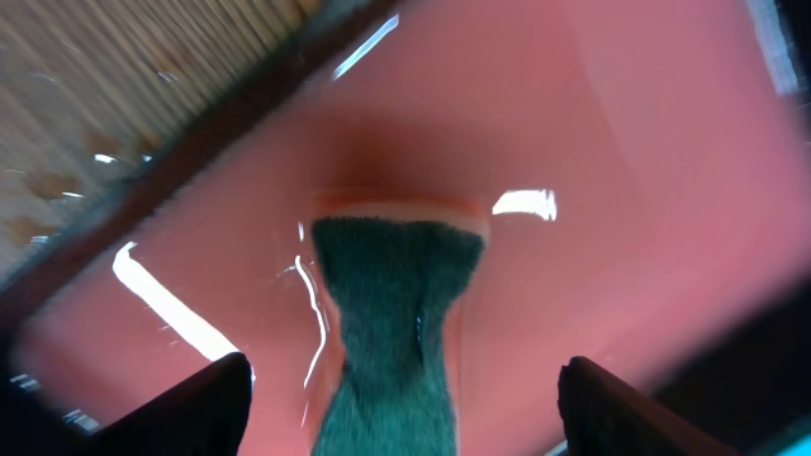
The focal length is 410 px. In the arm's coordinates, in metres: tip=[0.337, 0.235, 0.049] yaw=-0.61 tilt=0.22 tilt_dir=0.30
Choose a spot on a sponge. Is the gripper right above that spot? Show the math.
Sponge: pixel (398, 264)
Spot straight below the gripper: (393, 330)
Error right in the image ≈ 0.002 m
Error up in the image ≈ 0.018 m
Image right, in the arm's axes = (cos(yaw), sin(yaw)) = (cos(-0.61), sin(-0.61)) = (0.820, -0.573)
Image up, in the arm's axes = (-sin(yaw), cos(yaw)) = (0.573, 0.820)
Move = error right × image right + error up × image up = 0.002 × (0.820, -0.573) + 0.018 × (0.573, 0.820) = (0.012, 0.014) m
Goal = tip + move = (0.337, 0.235) + (0.012, 0.014) = (0.349, 0.249) m
Length of the move = √(0.012² + 0.014²) = 0.018 m
Lined up (within 0.02 m)? 0.018 < 0.02, so yes
